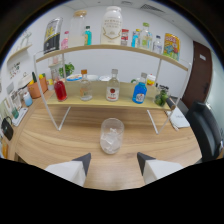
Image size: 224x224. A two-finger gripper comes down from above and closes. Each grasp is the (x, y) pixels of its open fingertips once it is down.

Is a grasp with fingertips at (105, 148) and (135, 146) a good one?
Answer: No

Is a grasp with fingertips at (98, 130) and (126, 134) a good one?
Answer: Yes

